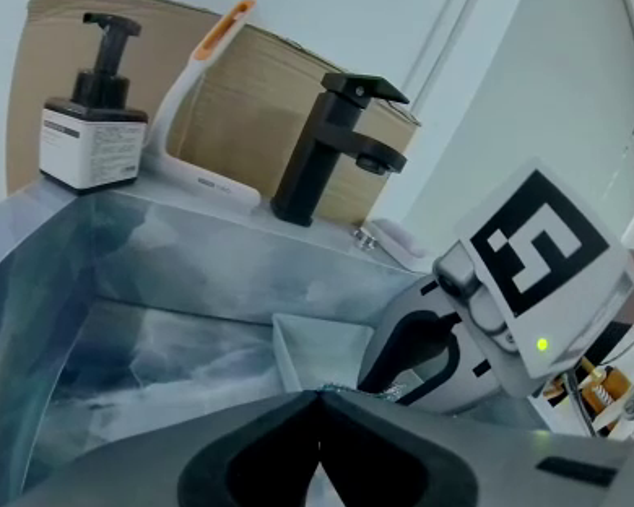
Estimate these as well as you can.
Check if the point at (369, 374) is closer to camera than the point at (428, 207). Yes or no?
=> Yes.
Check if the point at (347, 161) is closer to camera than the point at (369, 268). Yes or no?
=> No.
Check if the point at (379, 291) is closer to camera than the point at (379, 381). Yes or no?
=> No.
